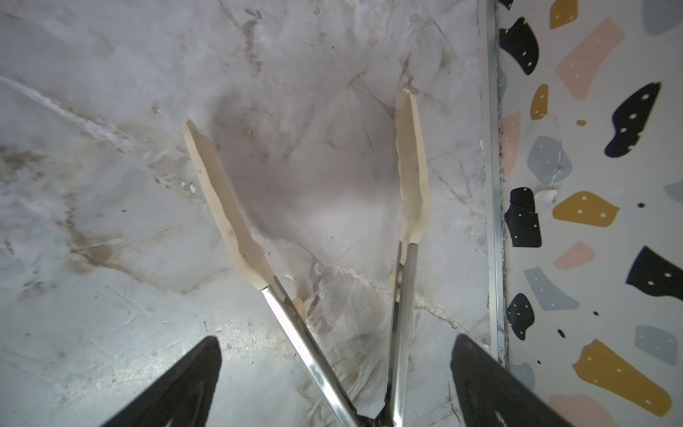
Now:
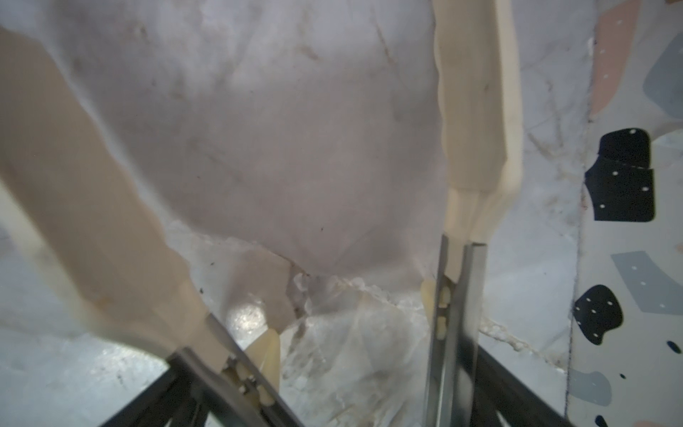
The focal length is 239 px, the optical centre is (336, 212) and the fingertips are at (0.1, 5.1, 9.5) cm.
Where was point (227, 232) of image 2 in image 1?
[279, 235]
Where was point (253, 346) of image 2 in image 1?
[293, 300]
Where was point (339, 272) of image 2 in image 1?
[341, 264]
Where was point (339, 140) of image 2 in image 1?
[344, 188]
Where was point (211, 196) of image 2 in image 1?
[273, 215]
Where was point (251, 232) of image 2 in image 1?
[293, 236]
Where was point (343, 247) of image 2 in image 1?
[344, 248]
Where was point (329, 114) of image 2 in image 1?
[339, 174]
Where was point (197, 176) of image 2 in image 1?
[267, 203]
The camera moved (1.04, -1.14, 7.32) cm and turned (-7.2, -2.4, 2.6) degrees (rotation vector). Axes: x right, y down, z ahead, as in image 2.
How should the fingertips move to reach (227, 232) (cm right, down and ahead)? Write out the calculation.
In image 1: (279, 235)
Lens distortion: small
Without the rotation = (279, 235) rotated by (7.2, 2.4, -2.6) degrees = (290, 207)
Parallax in x = 290 − 227 = 63 px
Pixels from centre = 290 − 336 = -46 px
Depth = (focal length × move right − pixels from centre × move ahead) / parallax = (239 × 1.04 − (-46) × 7.32) / 63 = (248.56 − (-336.72)) / 63 = 585.28 / 63 = 9.3 cm
Right of the camera = (x − centre x) × depth / focal length = (227 − 336) × 9.3 / 239 = -4.2 cm
Down from the camera = (y − centre y) × depth / focal length = (232 − 212) × 9.3 / 239 = 0.8 cm
From the fingertips = (right, down, depth) − fingertips = (-4.2, 0.8, 9.3) − (0.1, 5.1, 9.5) = (-4.3, -4.3, -0.2) cm
Between the fingers? no
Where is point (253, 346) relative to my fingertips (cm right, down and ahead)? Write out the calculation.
In image 1: (293, 300)
Lens distortion: small
Without the rotation = (293, 300) rotated by (7.2, 2.4, -2.6) degrees = (308, 268)
Parallax in y = 268 − 346 = -78 px
Pixels from centre = 268 − 212 = 56 px
Depth = (focal length × move down − pixels from centre × move ahead) / parallax = (239 × (-1.14) − 56 × 7.32) / (-78) = (-272.46 − 409.92) / (-78) = -682.38 / (-78) = 8.7 cm
Right of the camera ≈ -3.1 cm
Down from the camera ≈ 4.6 cm
From the fingertips = (right, down, depth) − fingertips = (-3.1, 4.6, 8.7) − (0.1, 5.1, 9.5) = (-3.2, -0.5, -0.8) cm
Between the fingers? maybe
